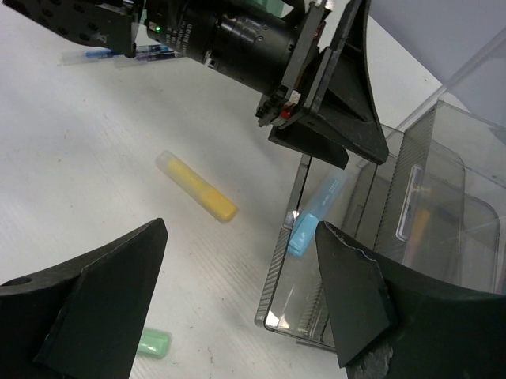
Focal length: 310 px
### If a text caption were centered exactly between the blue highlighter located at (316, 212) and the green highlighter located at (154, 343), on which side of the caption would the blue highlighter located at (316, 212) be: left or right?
Right.

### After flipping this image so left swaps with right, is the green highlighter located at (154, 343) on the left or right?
Right.

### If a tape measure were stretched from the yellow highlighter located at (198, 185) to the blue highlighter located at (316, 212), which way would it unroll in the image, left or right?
Right.

